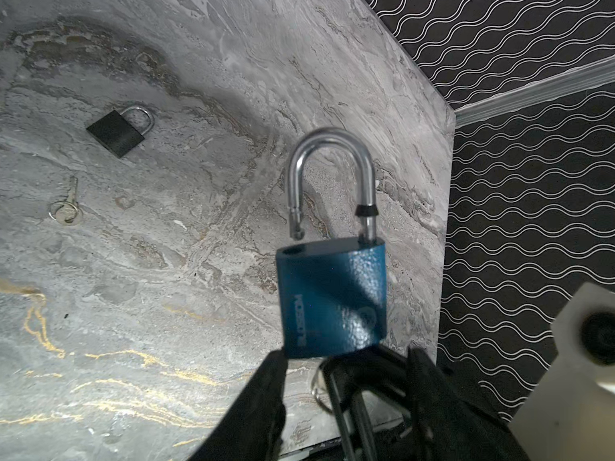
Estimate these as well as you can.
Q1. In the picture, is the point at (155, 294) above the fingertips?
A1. yes

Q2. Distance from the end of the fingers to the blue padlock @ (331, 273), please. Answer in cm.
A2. 3

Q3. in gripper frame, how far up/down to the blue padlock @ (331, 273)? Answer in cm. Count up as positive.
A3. 3

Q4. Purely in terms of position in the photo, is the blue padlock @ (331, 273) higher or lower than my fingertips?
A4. higher

